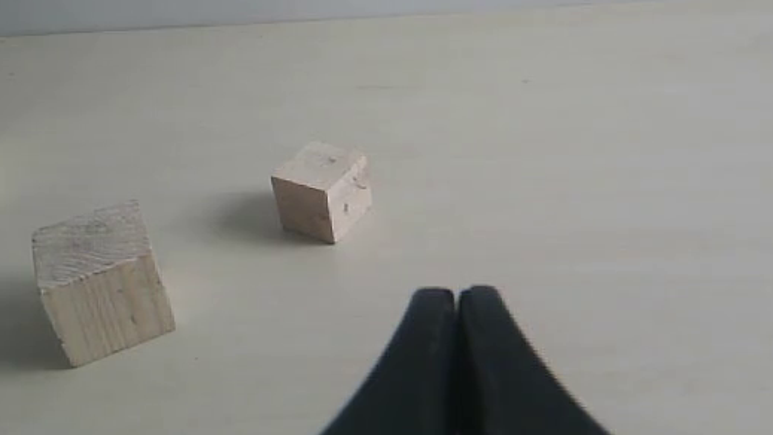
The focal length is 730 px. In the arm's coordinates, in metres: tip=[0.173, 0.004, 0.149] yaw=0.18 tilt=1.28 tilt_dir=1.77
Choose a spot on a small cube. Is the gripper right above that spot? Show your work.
Small cube: pixel (323, 191)
Going straight down, the gripper lands: below the picture
Gap right in the picture ≈ -0.075 m
Gap up in the picture ≈ 0.226 m
Picture right, in the arm's axes = (cos(yaw), sin(yaw)) = (cos(0.18), sin(0.18)) = (0.984, 0.179)
Picture up, in the arm's axes = (-sin(yaw), cos(yaw)) = (-0.179, 0.984)
Move = gap right × picture right + gap up × picture up = -0.075 × (0.984, 0.179) + 0.226 × (-0.179, 0.984) = (-0.114, 0.209) m
Goal = tip + move = (0.173, 0.004) + (-0.114, 0.209) = (0.059, 0.213) m
Distance to move = √((-0.114)² + 0.209²) = 0.238 m
Lined up (within 0.02 m)? 0.238 ≥ 0.02, so no
